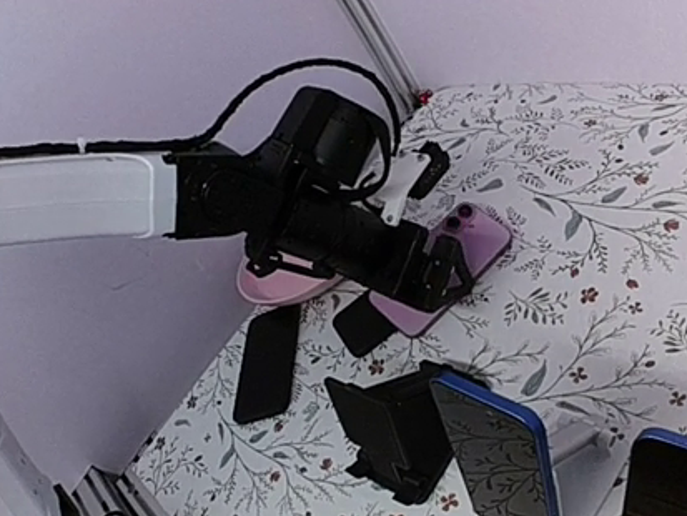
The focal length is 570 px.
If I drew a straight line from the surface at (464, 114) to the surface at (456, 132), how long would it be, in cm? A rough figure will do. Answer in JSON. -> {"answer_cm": 4}
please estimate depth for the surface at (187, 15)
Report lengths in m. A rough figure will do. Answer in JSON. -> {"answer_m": 0.66}
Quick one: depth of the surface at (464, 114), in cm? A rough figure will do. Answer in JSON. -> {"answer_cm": 76}
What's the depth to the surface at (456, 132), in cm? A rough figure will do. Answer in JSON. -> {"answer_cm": 74}
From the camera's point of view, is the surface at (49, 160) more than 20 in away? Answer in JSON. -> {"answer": false}
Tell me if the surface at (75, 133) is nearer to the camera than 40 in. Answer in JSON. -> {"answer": true}
